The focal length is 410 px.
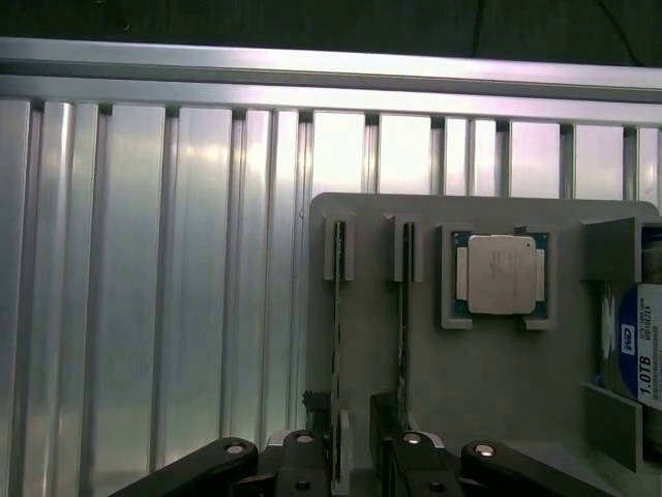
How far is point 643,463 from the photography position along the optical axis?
0.197 meters

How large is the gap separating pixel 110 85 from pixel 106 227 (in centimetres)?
8.5

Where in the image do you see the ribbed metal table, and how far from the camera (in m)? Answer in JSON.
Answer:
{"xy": [155, 291], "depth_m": 0.237}

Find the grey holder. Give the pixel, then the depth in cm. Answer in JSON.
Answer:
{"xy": [486, 382], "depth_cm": 23.2}

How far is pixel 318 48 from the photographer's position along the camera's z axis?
109.6 centimetres

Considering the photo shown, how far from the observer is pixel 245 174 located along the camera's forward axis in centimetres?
24.2

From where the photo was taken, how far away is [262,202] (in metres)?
0.242

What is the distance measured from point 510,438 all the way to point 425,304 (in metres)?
0.091

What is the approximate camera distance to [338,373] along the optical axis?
0.225m

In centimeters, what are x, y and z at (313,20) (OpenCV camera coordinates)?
(-4.4, -63.3, 109.9)

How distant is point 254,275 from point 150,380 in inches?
3.37

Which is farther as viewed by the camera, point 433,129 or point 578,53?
point 578,53

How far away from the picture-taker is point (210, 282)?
0.783 ft

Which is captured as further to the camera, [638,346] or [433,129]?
[433,129]

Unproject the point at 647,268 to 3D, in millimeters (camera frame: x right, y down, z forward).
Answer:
(156, 8, 199)

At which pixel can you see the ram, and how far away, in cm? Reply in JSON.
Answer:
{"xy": [338, 311], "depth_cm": 23.1}

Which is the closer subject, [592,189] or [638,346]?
[638,346]

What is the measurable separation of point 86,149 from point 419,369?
23.3 centimetres

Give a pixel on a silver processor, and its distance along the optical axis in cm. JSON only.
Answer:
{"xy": [502, 272], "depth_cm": 22.1}

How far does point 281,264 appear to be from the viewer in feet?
0.790

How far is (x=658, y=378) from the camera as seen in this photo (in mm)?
190
